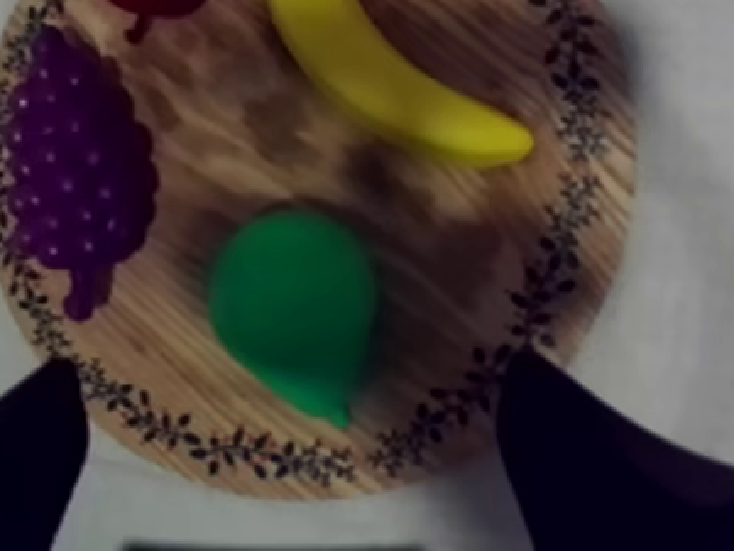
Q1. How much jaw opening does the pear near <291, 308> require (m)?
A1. Around 0.061m, I'd say.

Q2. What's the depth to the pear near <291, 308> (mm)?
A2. Its depth is about 222mm.

